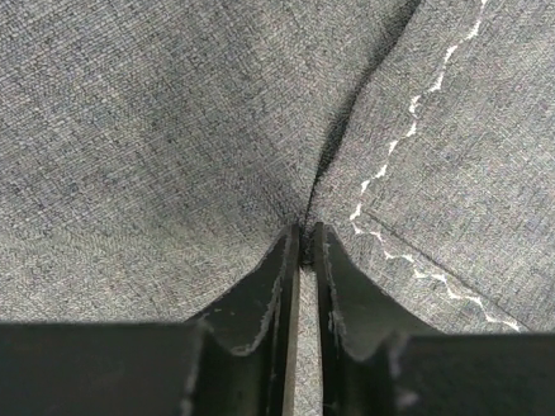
Query: Does the camera see the surface at <444, 283> at a greater distance than the surface at <423, 31>?
[A] No
[B] Yes
Result: [B] Yes
Query: which is nearer, the surface at <342, 284> or the surface at <138, 29>
[A] the surface at <138, 29>
[B] the surface at <342, 284>
Result: [B] the surface at <342, 284>
Query: How far is the surface at <203, 81> to the surface at <342, 284>?
[A] 0.042 m
[B] 0.078 m
Result: [B] 0.078 m
Query: Tell me the distance between the camera and the surface at <109, 263>.
[A] 0.165 m
[B] 0.778 m
[C] 1.688 m
[D] 0.358 m
Result: [A] 0.165 m
Query: So how far away from us is the surface at <460, 93> in this picture?
[A] 0.302 m
[B] 0.169 m
[C] 0.539 m
Result: [B] 0.169 m
Query: Determine whether the surface at <203, 81> is located at a distance greater than 0.07 m from the camera.
[A] Yes
[B] No
Result: [A] Yes
Query: Estimate the true distance between the surface at <444, 283> and the surface at <138, 29>.
[A] 0.146 m
[B] 0.233 m
Result: [A] 0.146 m
